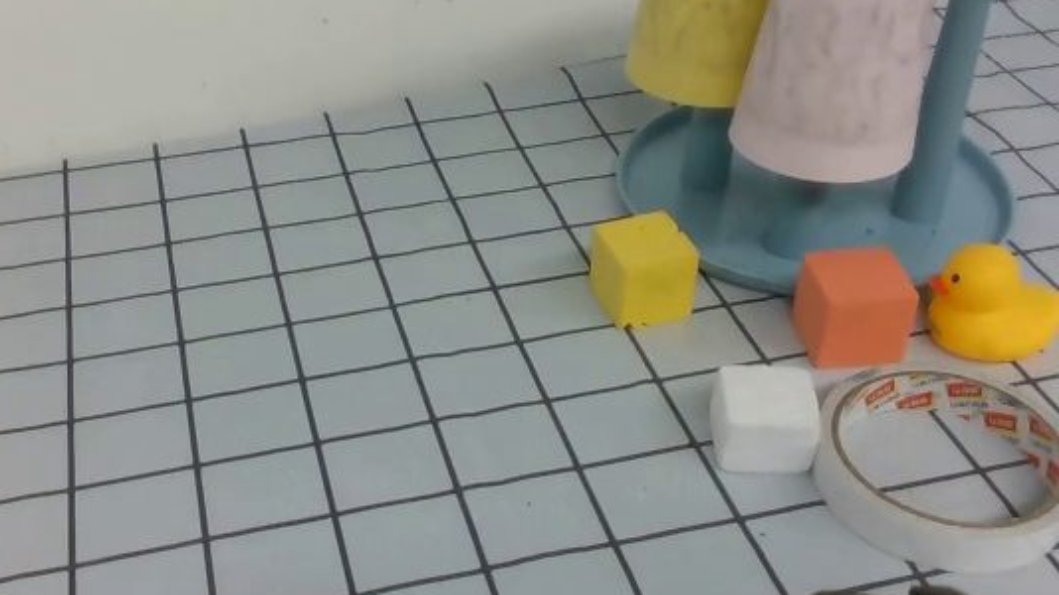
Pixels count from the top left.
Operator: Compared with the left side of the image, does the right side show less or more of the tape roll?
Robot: more
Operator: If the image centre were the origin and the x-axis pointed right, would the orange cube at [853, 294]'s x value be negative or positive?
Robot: positive
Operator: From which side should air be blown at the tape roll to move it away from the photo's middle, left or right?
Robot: left
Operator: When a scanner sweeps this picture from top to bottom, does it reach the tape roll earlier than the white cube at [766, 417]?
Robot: no
